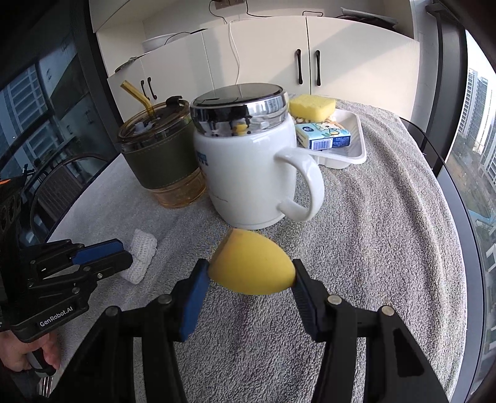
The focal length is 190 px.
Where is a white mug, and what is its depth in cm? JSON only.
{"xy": [248, 174], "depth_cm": 13.3}
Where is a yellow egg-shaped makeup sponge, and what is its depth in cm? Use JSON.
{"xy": [251, 268], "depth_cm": 9.7}
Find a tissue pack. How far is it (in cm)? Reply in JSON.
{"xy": [322, 138], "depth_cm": 23.9}
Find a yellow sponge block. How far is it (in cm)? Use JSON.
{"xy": [313, 107], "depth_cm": 25.3}
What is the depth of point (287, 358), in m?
0.107
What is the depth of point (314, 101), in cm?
26.3
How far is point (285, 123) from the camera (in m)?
0.124
